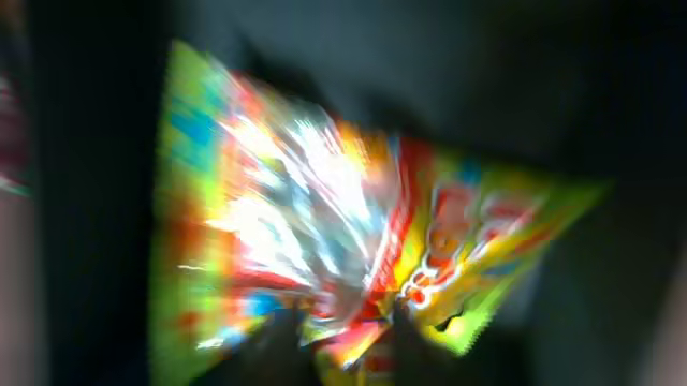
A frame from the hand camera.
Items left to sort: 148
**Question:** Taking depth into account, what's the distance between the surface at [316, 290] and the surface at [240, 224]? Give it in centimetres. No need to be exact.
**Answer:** 5 centimetres

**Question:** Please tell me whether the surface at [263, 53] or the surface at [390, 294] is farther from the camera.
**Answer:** the surface at [263, 53]

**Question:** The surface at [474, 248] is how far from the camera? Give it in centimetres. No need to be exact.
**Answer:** 14 centimetres

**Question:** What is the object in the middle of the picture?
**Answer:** It is a shiny, brightly coloured plastic packet.

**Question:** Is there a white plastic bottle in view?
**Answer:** No, there isn't.

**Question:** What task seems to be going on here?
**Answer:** Picking up or moving a packet

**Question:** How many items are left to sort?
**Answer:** 148 items

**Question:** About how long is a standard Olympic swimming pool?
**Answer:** 50 metres

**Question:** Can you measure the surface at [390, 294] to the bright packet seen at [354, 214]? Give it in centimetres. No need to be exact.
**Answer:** 4 centimetres

